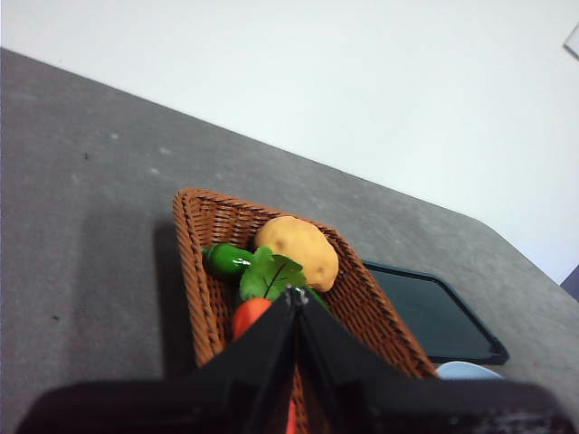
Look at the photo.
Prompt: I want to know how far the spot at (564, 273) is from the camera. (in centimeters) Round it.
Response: It's about 135 centimeters away.

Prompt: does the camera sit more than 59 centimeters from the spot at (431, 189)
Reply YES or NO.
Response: YES

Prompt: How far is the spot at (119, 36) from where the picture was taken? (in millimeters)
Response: The depth is 638 millimeters.

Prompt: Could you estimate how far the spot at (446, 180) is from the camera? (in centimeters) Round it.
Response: It's 103 centimeters away.

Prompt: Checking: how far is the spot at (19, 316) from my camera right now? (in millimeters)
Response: Close to 261 millimeters.

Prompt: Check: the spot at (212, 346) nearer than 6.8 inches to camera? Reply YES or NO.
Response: NO

